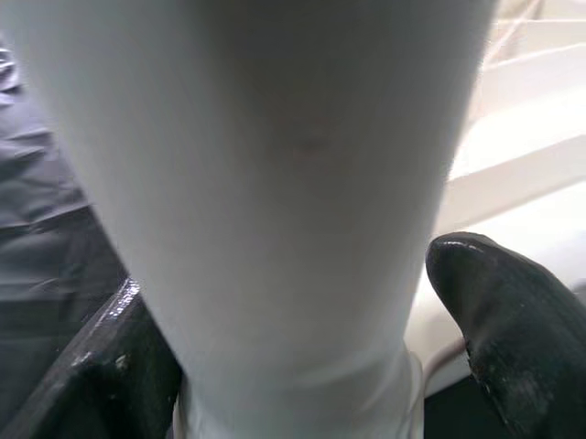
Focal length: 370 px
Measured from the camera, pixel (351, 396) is 6.3 cm away.
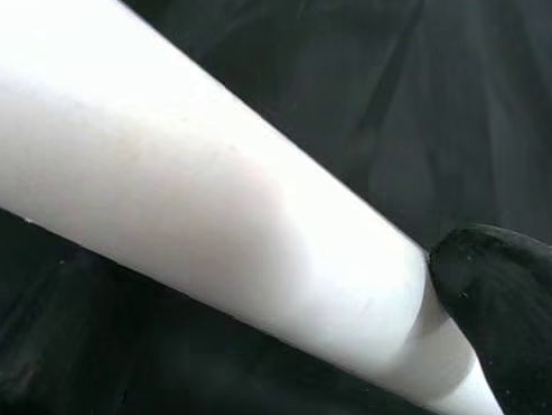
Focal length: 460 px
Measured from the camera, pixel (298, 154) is 8.0 cm away.
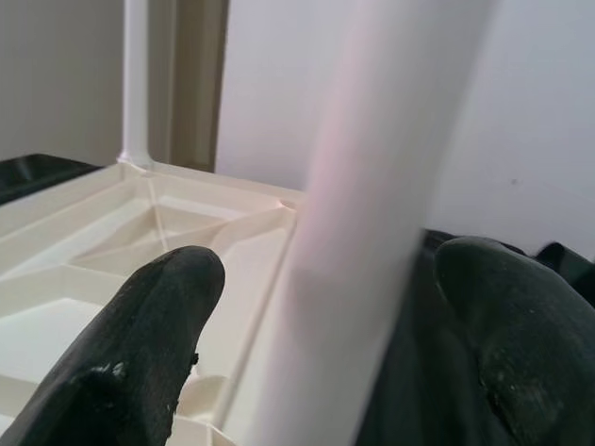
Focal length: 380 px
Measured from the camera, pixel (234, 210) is 51.7 cm away.
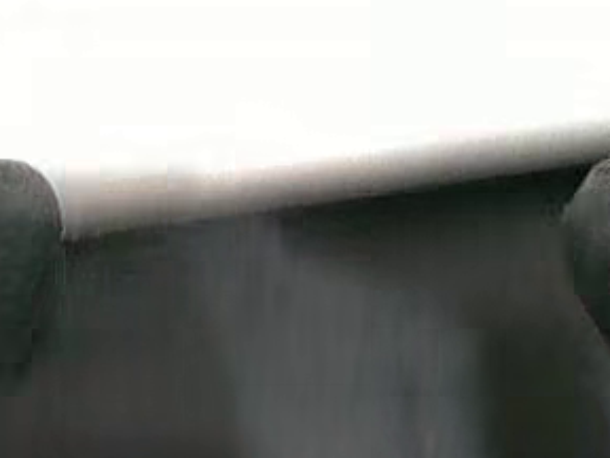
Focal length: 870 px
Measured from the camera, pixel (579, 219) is 10.3 cm away.
